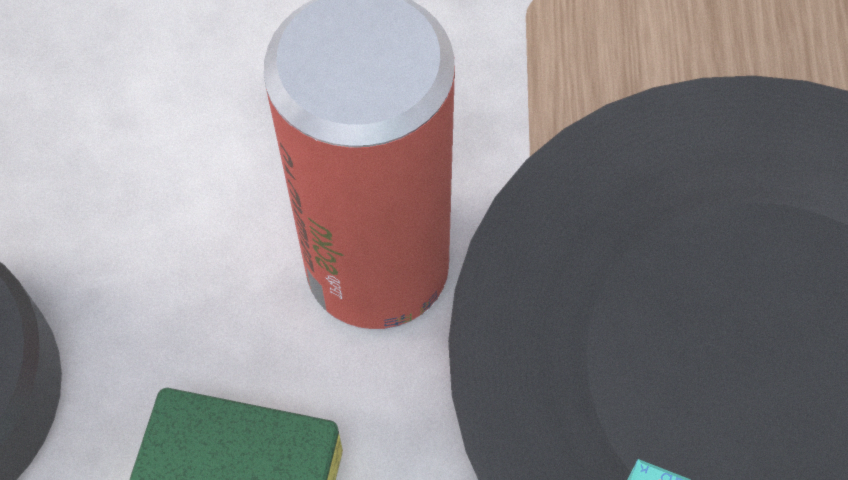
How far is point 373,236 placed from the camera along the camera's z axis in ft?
1.207

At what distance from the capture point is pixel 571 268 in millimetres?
438

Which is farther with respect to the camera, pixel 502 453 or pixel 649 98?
pixel 649 98

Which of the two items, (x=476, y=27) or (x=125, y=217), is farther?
(x=476, y=27)

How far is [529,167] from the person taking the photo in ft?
1.470

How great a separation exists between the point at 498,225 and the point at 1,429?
0.183 metres

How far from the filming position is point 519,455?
40.1cm

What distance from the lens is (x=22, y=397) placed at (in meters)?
0.392

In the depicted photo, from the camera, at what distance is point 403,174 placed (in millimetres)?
340

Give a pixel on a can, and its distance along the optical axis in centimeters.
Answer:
(366, 153), 32.4 centimeters

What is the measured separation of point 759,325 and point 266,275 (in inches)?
7.12

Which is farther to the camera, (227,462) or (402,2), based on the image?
(227,462)

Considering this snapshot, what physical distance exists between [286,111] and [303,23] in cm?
2.8

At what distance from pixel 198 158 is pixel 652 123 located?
17.7 centimetres

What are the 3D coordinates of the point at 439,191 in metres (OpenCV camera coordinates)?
(0.005, -0.015, 0.368)

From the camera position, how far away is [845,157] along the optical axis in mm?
456

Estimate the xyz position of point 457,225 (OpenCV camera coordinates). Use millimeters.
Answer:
(13, -6, 457)

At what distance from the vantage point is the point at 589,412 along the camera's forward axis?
0.416 metres
